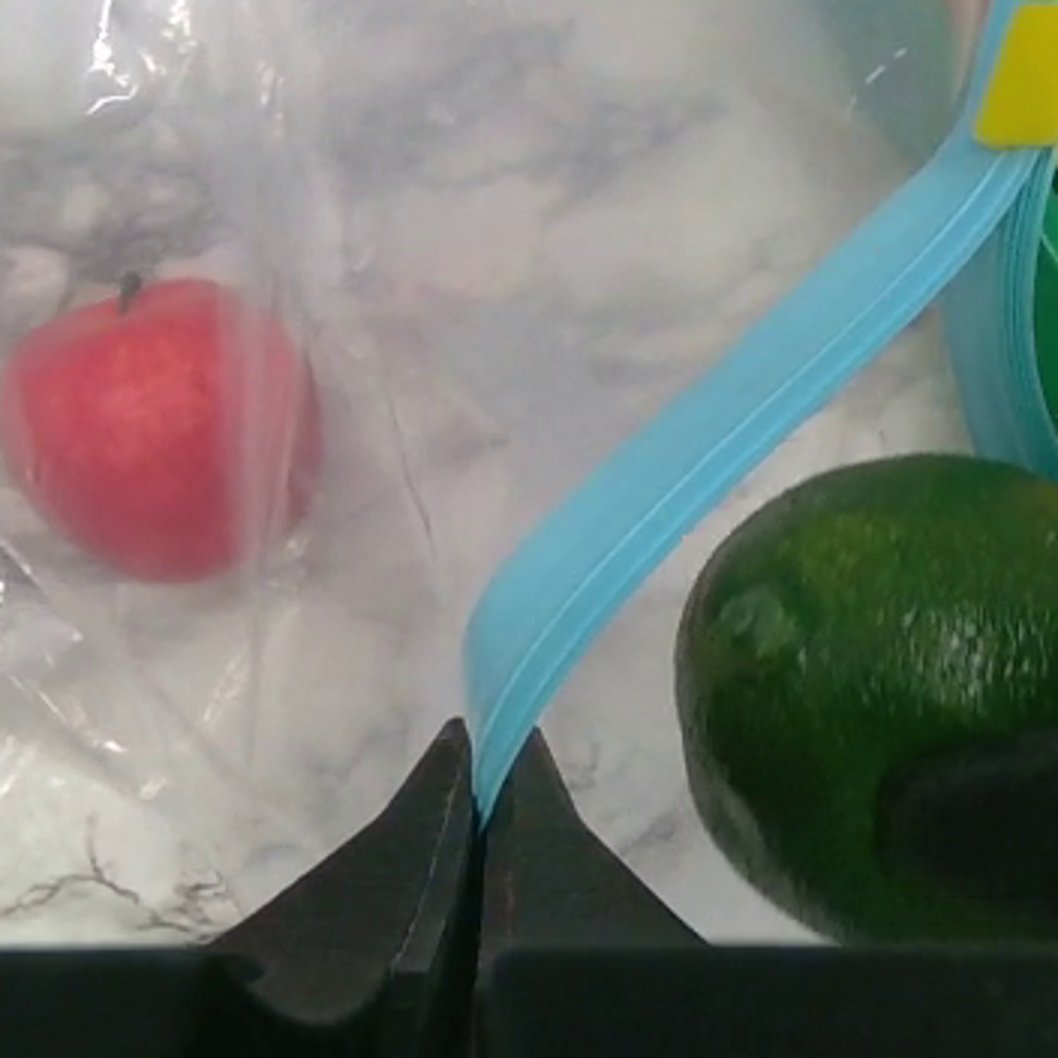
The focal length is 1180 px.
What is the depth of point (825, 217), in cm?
37.0
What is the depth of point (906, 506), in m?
0.14
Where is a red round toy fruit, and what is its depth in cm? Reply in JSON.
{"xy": [160, 419], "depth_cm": 28.1}
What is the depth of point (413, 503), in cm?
34.8
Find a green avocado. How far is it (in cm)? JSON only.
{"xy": [915, 605], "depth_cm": 12.8}
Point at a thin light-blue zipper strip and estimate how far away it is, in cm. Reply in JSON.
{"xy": [575, 569], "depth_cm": 12.4}
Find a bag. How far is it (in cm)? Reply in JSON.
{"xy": [434, 253], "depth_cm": 35.8}
